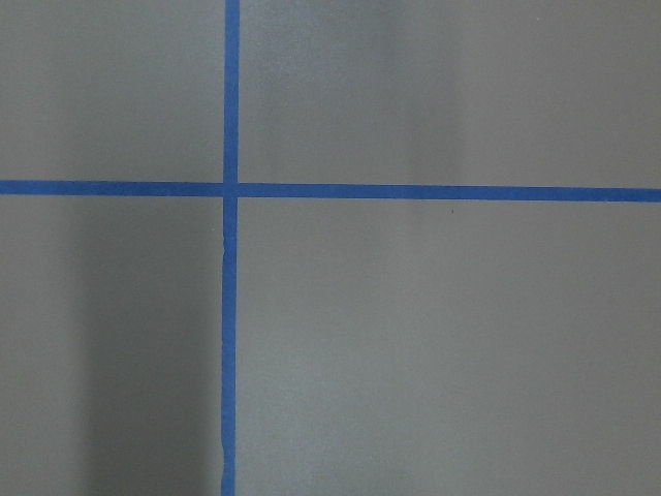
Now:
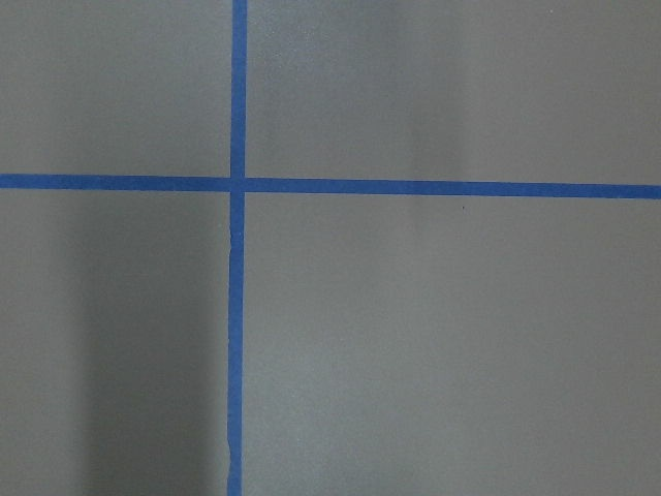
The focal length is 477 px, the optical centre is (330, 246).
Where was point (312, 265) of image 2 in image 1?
[304, 268]
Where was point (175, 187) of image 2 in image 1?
[169, 192]
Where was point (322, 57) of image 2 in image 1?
[313, 64]
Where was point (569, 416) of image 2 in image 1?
[558, 417]
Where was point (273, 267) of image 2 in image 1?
[265, 270]
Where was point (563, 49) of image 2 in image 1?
[549, 55]
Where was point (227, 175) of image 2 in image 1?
[220, 180]
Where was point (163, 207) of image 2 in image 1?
[158, 212]
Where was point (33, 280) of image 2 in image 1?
[30, 284]
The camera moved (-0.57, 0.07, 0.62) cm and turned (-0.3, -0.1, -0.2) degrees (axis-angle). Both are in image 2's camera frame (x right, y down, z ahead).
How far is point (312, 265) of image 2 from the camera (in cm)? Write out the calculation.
Same point in image 1: (304, 268)
Lens distortion: small
With the camera's turn undone = (304, 268) rotated by (0.3, 0.1, 0.2) degrees = (305, 265)
Disparity in x = 305 - 312 = -7 px, too small to triangulate
Depth ≈ 33.8 cm
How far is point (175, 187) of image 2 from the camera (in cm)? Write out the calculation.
Same point in image 1: (169, 192)
Lens distortion: small
With the camera's turn undone = (169, 192) rotated by (0.3, 0.1, 0.2) degrees = (170, 189)
Disparity in x = 170 - 175 = -5 px, too small to triangulate
Depth ≈ 33.0 cm
